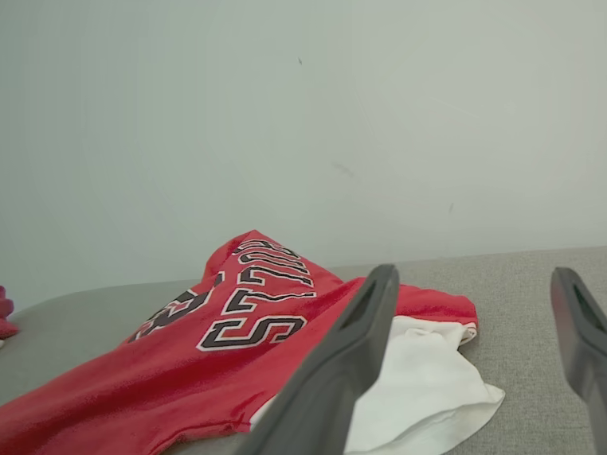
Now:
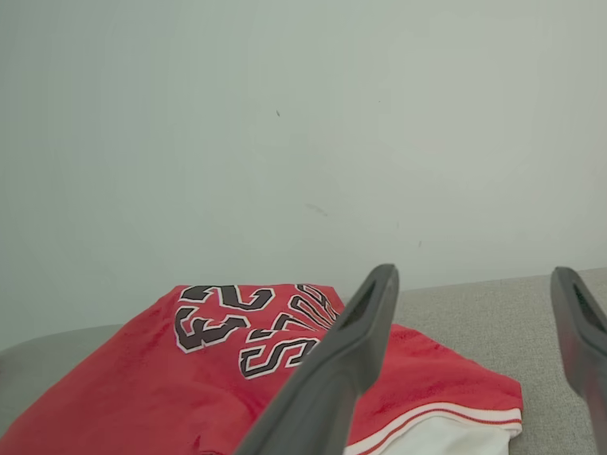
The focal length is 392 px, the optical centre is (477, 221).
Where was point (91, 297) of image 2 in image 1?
[120, 254]
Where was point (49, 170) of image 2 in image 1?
[71, 124]
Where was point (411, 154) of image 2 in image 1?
[443, 110]
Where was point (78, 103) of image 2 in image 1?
[94, 53]
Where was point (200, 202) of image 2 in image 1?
[222, 159]
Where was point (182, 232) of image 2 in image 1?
[205, 191]
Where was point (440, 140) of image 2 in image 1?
[476, 94]
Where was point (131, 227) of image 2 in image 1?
[155, 184]
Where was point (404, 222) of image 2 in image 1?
[434, 185]
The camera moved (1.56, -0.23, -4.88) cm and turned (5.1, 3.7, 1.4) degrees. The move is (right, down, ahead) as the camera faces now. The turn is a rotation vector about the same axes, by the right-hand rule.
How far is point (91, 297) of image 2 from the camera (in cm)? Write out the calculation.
Match in image 1: (120, 254)
Lens distortion: too large to triangulate
Depth by eye ≈ 68.1 cm
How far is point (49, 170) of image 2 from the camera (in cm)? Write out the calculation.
Match in image 1: (71, 124)
Lens distortion: too large to triangulate
Depth by eye ≈ 60.6 cm
